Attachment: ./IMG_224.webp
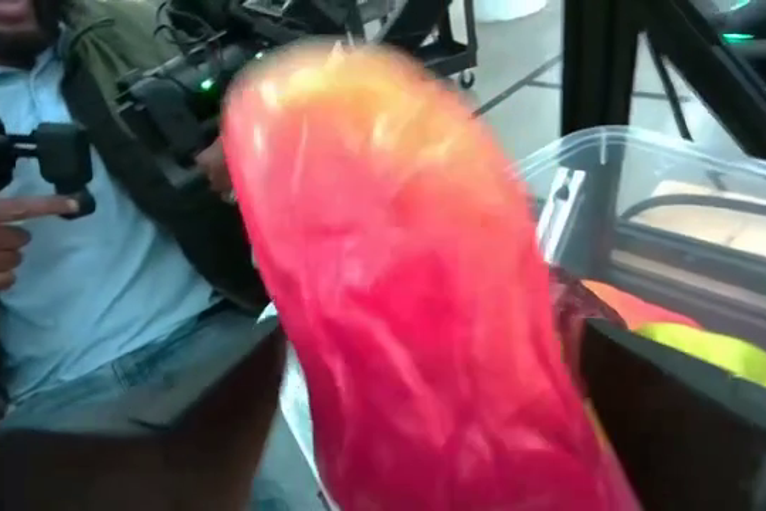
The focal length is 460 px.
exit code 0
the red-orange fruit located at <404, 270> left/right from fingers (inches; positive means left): 0.3
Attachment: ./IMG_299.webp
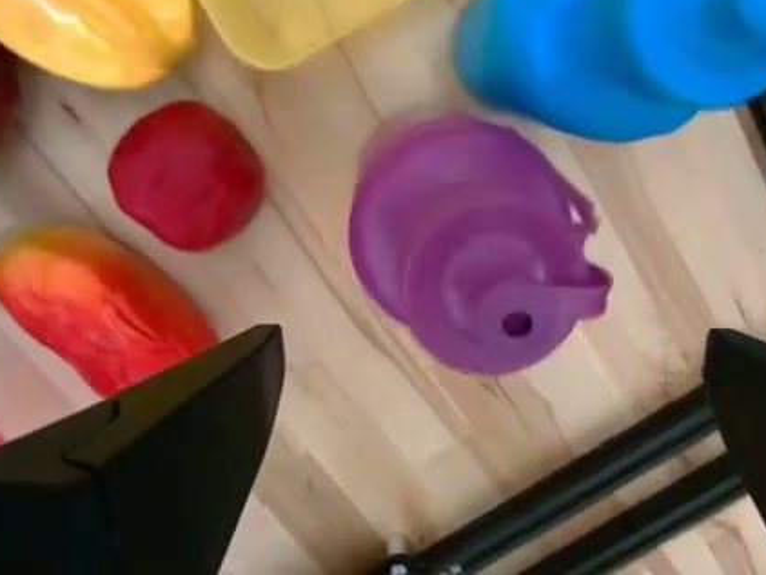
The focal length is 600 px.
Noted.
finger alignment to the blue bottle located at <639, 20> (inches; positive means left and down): [-1.3, -2.3]
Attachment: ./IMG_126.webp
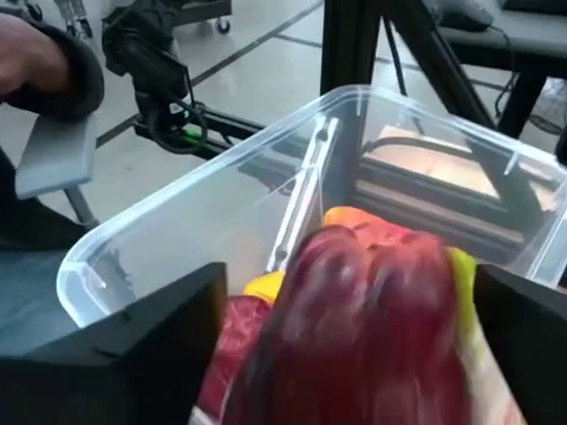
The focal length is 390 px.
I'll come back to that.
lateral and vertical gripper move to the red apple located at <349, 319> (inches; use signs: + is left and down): [0.0, 0.4]
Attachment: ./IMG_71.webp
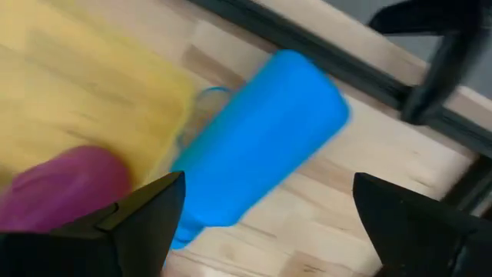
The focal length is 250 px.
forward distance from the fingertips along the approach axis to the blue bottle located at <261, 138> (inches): 2.7
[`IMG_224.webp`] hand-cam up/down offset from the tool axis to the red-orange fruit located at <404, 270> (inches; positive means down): -0.8
